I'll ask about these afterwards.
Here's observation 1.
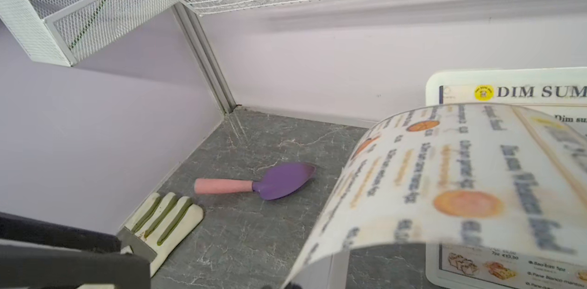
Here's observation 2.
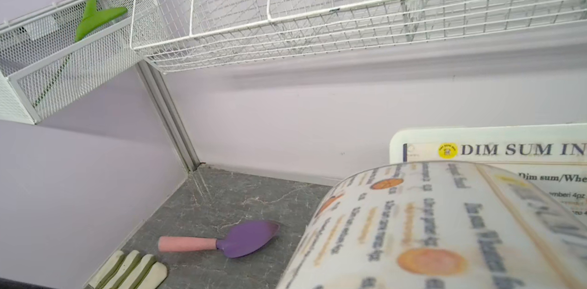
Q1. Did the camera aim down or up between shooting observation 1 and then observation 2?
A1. up

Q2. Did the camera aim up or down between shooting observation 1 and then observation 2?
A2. up

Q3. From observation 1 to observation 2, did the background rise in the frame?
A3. no

